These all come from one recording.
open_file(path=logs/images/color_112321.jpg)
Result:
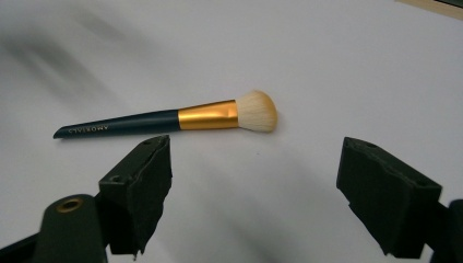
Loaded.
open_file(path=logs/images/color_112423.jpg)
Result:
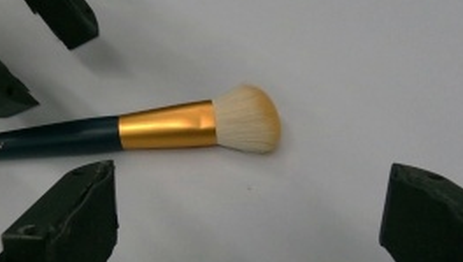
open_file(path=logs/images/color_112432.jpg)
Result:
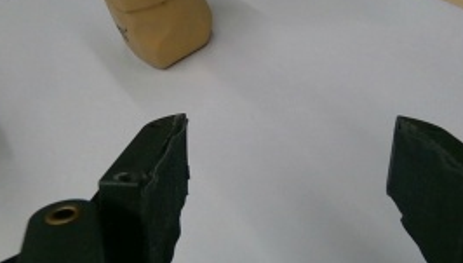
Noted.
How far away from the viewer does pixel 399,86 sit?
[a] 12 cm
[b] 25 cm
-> [b]
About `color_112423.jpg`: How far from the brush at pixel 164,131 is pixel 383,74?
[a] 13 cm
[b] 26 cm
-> [a]
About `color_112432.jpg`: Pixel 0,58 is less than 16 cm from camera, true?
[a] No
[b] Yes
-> [a]
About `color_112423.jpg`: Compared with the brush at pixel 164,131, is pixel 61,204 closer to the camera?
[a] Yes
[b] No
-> [a]
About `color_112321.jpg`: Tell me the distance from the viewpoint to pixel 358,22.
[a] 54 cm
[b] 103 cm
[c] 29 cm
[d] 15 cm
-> [c]
